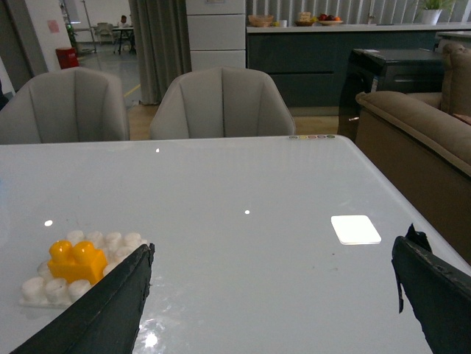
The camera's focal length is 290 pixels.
How do I reposition the tool tip sideways and up or down so it's aimed at the yellow block? (in centimeters)
left 22.2 cm; down 21.3 cm
What's the depth to the yellow block? (in centimeters)
38.4 cm
